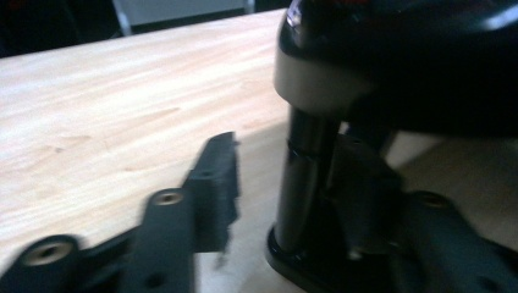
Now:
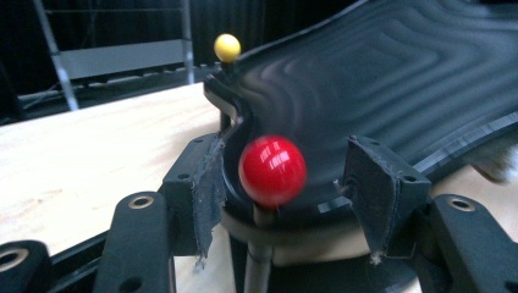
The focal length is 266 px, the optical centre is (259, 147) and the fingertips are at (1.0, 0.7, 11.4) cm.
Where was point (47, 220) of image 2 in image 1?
[62, 179]
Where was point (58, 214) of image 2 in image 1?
[77, 172]
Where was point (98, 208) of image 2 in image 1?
[130, 168]
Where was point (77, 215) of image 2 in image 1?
[102, 177]
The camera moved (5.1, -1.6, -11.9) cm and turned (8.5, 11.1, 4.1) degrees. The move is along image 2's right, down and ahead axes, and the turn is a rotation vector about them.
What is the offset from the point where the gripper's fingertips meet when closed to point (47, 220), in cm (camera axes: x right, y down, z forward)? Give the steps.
Same point in image 1: (62, 179)
Lens distortion: small
Without the rotation = (62, 179) rotated by (-8.5, -11.1, -4.1) degrees = (-38, 250)
Disparity in x = -38 - 47 = -85 px
Pixels from centre = -38 - 259 = -297 px
Depth = (focal length · move right - pixels from centre · move ahead) / disparity = (266 · 5.1 - (-297) · (-11.9)) / (-85) = (1356.6 - 3534.3) / (-85) = -2177.7 / (-85) = 25.6 cm
Right of the camera ≈ -20.7 cm
Down from the camera ≈ 7.1 cm
Offset = (right, down, depth) - fingertips = (-20.7, 7.1, 25.6) - (1.0, 0.7, 11.4) = (-21.7, 6.4, 14.2) cm
Between the fingers? no
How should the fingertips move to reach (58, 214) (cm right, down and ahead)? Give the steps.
Same point in image 1: (77, 172)
Lens distortion: small
Without the rotation = (77, 172) rotated by (-8.5, -11.1, -4.1) degrees = (-15, 239)
Disparity in x = -15 - 58 = -73 px
Pixels from centre = -15 - 259 = -274 px
Depth = (focal length · move right - pixels from centre · move ahead) / disparity = (266 · 5.1 - (-274) · (-11.9)) / (-73) = (1356.6 - 3260.6) / (-73) = -1904 / (-73) = 26.1 cm
Right of the camera ≈ -20.0 cm
Down from the camera ≈ 6.7 cm
Offset = (right, down, depth) - fingertips = (-20.0, 6.7, 26.1) - (1.0, 0.7, 11.4) = (-21.0, 6.0, 14.7) cm
Between the fingers? no
